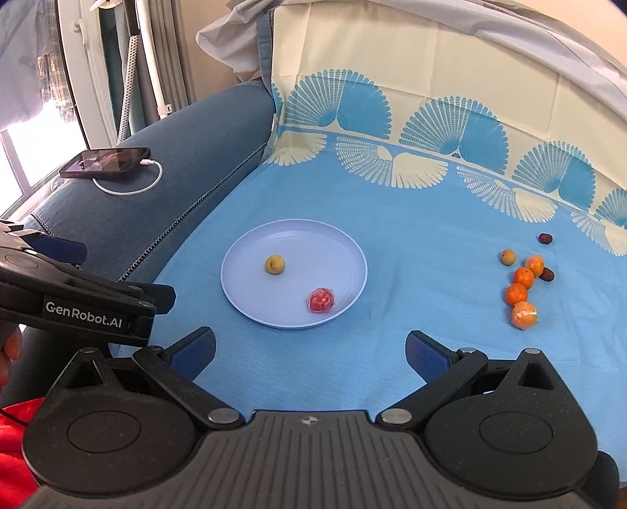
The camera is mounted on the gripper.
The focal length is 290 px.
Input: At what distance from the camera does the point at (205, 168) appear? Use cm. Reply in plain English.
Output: Along the camera's viewing axis, the point at (205, 168) is 48.9 cm out.
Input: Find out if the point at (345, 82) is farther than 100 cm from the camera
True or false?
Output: false
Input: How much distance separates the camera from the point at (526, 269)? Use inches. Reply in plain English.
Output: The distance from the camera to the point at (526, 269) is 14.8 in.
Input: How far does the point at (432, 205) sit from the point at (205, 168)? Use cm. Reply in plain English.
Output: The estimated distance from the point at (432, 205) to the point at (205, 168) is 43.5 cm.
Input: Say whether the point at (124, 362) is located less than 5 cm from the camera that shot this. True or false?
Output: false
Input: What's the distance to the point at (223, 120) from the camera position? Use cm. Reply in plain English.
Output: Looking through the camera, the point at (223, 120) is about 53.6 cm away.
